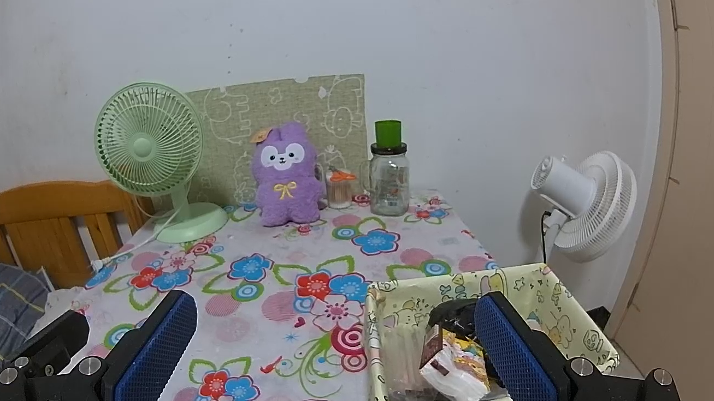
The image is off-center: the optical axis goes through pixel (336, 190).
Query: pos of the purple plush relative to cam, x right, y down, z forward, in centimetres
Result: -8.8, -1.2, 66.1
